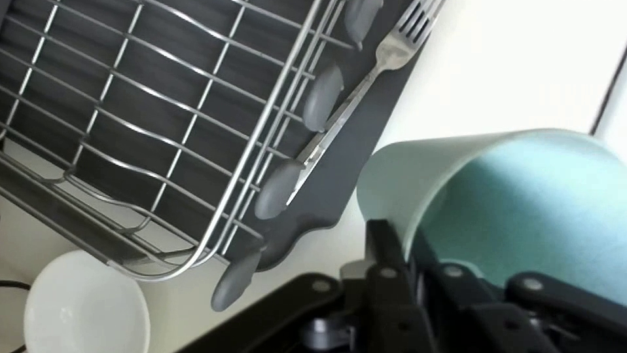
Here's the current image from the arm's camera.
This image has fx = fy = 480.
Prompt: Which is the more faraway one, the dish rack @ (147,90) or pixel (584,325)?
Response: The dish rack @ (147,90)

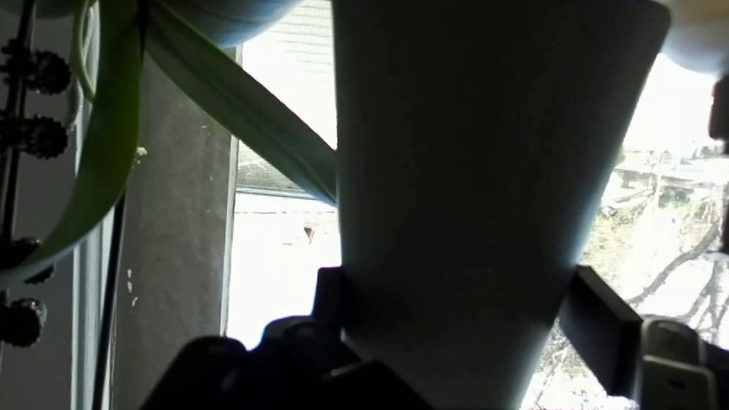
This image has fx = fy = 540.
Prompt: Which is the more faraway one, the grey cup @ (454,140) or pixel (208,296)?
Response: Pixel (208,296)

